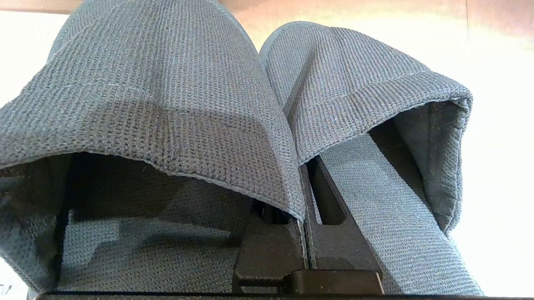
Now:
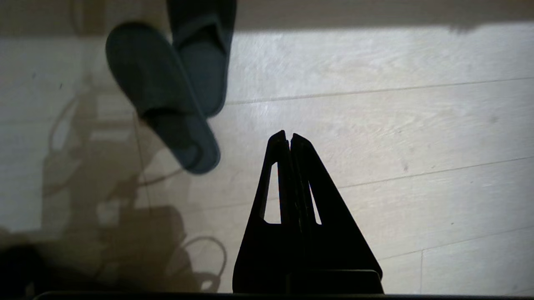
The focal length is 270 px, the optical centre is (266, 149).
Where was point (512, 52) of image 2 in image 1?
out of view
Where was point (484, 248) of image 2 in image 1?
out of view
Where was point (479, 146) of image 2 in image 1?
out of view
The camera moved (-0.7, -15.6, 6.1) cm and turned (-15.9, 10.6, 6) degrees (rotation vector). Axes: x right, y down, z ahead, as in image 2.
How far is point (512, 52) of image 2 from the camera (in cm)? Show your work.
Match in image 1: out of view, so can't triangulate
Depth by eye: about 60.8 cm
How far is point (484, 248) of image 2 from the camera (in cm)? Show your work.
Match in image 1: out of view, so can't triangulate
Depth by eye: about 70.3 cm
